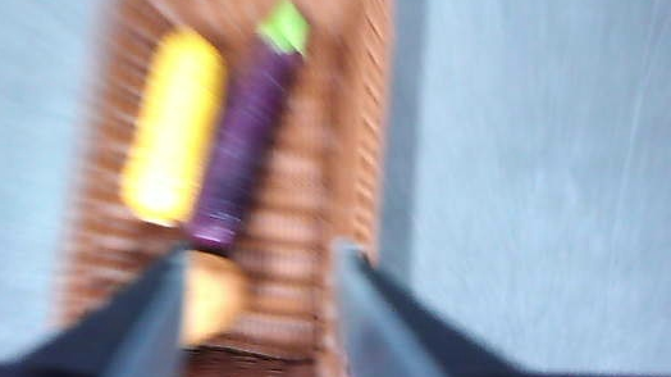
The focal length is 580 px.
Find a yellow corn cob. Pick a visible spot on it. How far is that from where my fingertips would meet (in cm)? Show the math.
Where the fingertips would meet: pixel (270, 257), depth ≈ 13.4 cm
Yellow corn cob: pixel (182, 96), depth ≈ 39.8 cm
Forward = object depth - fingertip depth = 39.8 - 13.4 = 26.4 cm
Right of the fingertips ≈ -6.1 cm
Down from the fingertips ≈ -6.0 cm
Total distance = √(forward² + right² + down²) = √(26.4² + (-6.1)² + (-6.0)²) = 27.8 cm
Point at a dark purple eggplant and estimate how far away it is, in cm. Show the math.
Location: (256, 99)
Opposite edges: (202, 248), (293, 5)
Apparent size = √((293 - 202)² + (248 - 5)²) = 259 px
Real size ≈ 17.8 cm
Depth = focal length × real size / apparent size = 580 × 17.8 / 259 = 39.9 cm
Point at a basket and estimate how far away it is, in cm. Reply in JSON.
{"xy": [319, 186], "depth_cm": 40.5}
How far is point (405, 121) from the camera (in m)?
0.409
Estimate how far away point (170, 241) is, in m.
0.422
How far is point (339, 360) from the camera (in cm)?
33.4
